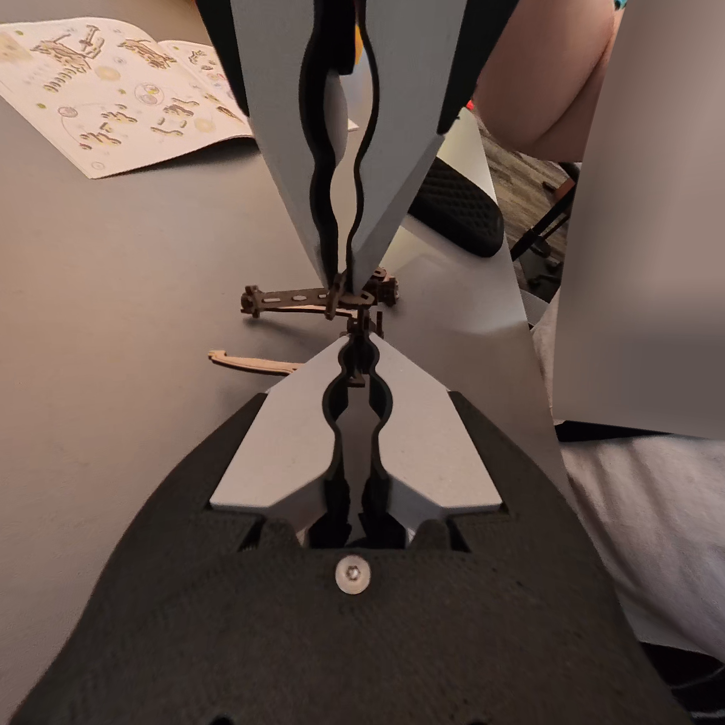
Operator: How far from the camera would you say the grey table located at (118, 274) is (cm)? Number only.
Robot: 17.1
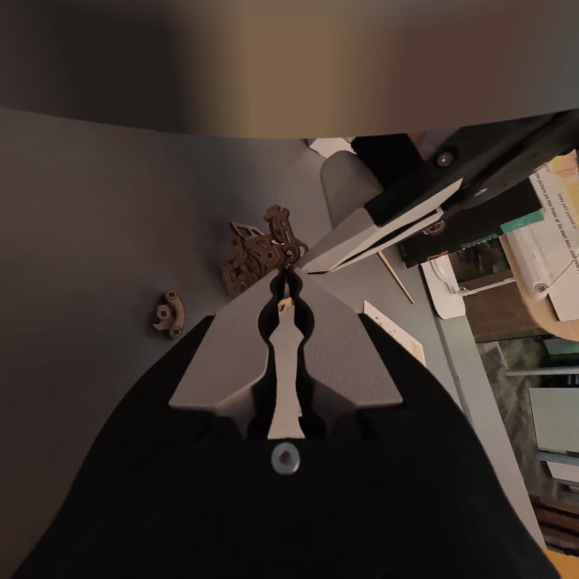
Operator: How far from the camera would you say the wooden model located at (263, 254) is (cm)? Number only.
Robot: 15.6
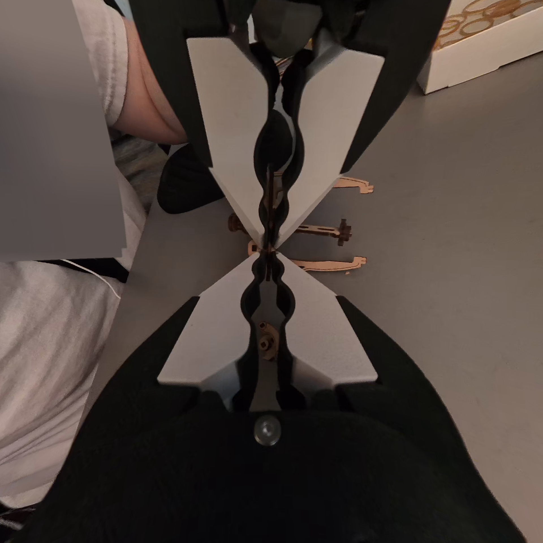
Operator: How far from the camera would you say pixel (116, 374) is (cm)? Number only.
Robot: 6.6
